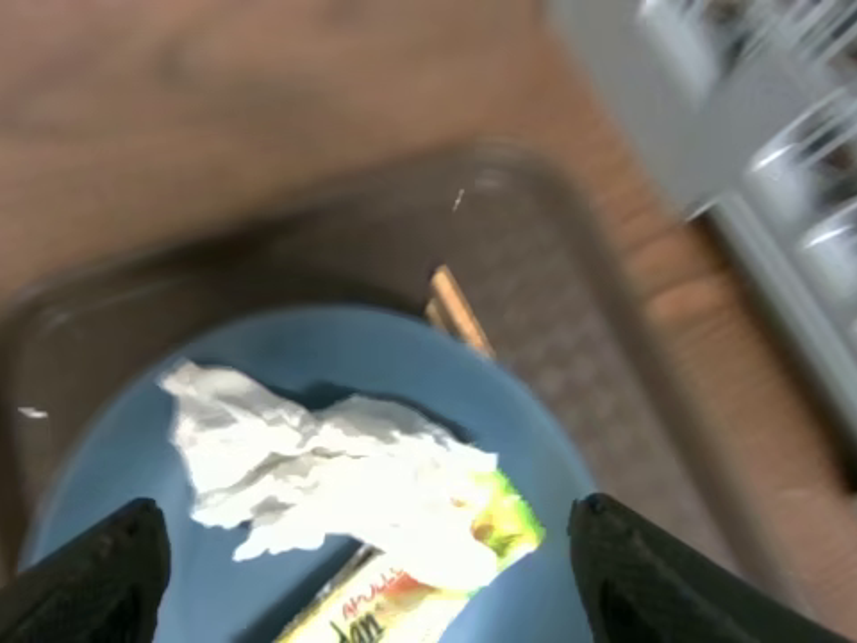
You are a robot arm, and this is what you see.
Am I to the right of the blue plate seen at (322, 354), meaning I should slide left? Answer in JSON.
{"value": true}
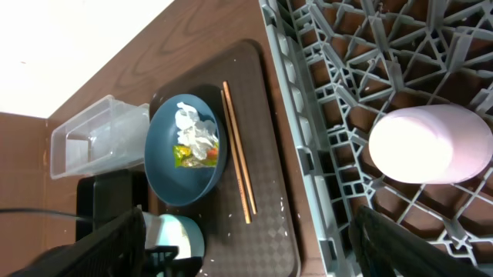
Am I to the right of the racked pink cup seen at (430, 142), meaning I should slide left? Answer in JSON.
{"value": false}
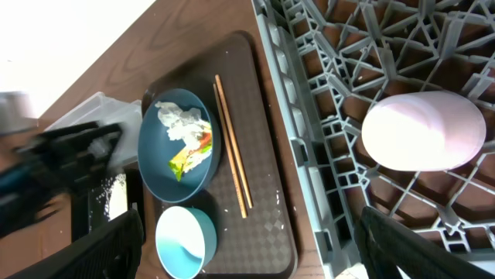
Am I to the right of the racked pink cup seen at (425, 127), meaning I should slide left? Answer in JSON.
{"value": false}
